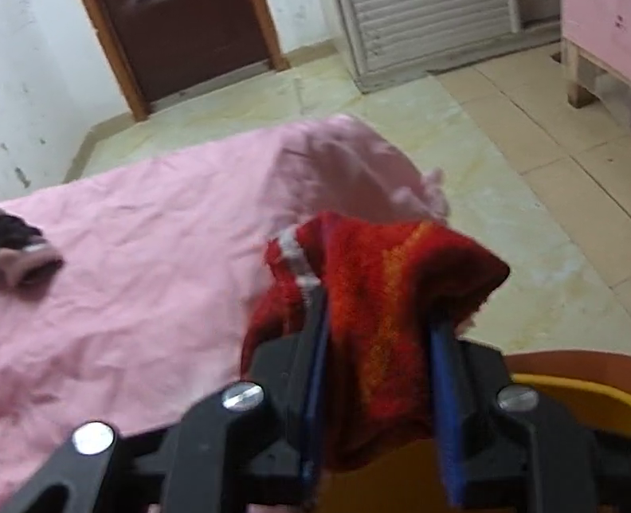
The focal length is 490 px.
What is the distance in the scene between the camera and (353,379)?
0.10 meters

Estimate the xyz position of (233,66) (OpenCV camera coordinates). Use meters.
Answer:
(-0.467, -1.013, 2.500)

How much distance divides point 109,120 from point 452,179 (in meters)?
2.03

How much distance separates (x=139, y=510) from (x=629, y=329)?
1102 mm

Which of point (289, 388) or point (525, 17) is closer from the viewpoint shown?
point (289, 388)

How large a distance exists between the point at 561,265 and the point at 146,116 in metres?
2.27

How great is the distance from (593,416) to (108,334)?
28.7cm

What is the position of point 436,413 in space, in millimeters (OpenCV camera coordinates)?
(23, 32, 93)

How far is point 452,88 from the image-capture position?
1824 mm

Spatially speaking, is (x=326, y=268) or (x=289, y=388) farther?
(x=326, y=268)

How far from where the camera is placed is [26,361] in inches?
9.20

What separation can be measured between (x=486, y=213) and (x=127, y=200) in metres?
1.14

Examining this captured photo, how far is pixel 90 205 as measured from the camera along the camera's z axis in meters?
0.36

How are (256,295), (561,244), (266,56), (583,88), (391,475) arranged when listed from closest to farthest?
1. (256,295)
2. (391,475)
3. (561,244)
4. (583,88)
5. (266,56)

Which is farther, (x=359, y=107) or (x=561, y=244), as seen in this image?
(x=359, y=107)

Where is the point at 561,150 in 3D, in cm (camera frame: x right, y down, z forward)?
(77.0, -32.0, 138.0)

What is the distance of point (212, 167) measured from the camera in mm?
333

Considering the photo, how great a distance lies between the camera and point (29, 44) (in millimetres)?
2005

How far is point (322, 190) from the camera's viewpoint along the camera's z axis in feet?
1.01

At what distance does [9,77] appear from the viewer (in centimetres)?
181.9

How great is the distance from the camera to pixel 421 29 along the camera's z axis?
1840mm

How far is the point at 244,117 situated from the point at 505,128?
1.20 m

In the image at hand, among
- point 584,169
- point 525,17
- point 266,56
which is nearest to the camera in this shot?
point 584,169
